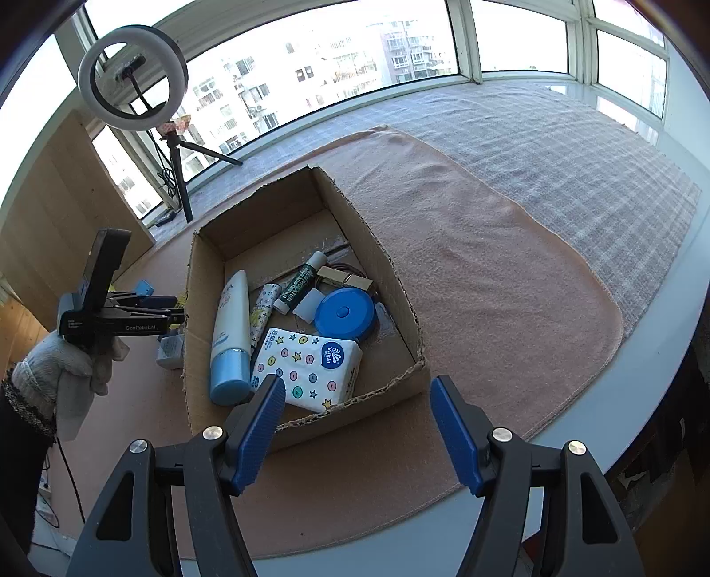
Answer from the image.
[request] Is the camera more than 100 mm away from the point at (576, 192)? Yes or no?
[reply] Yes.
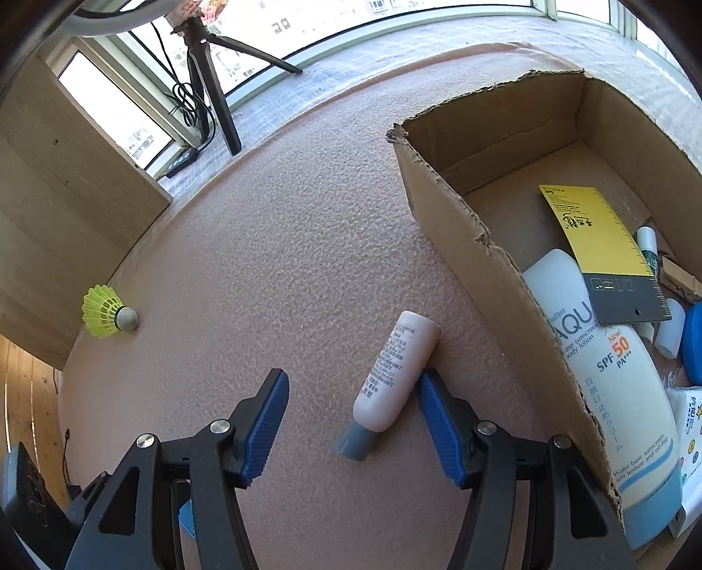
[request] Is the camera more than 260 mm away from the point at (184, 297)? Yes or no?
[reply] No.
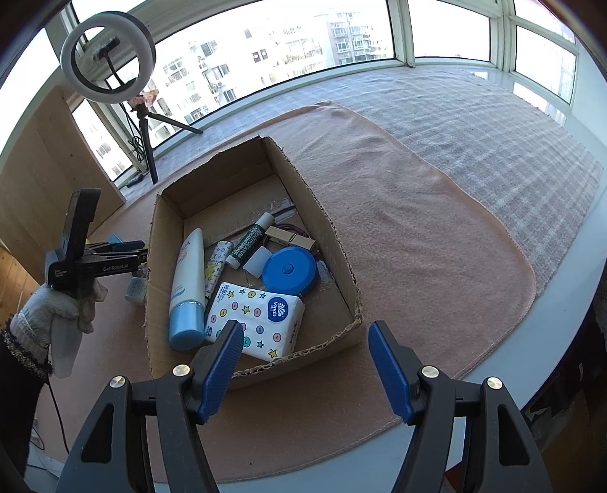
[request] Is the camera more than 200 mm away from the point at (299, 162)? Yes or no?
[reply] Yes.
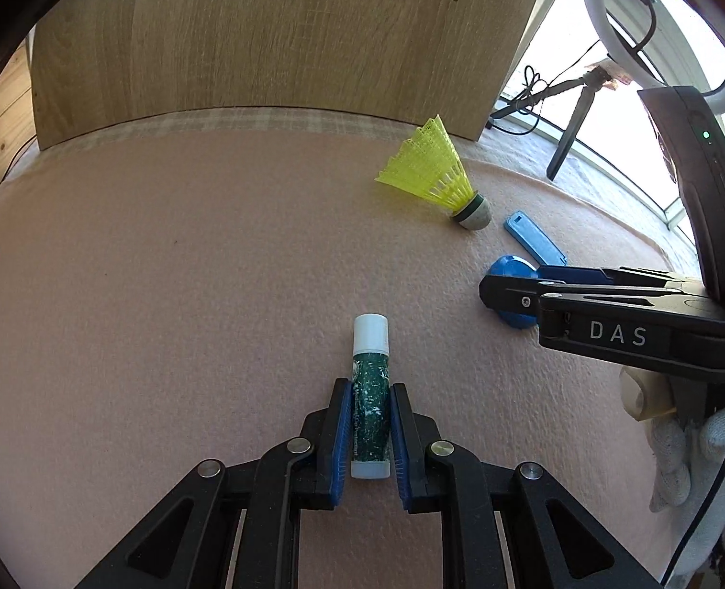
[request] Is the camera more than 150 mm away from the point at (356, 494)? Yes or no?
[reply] No.
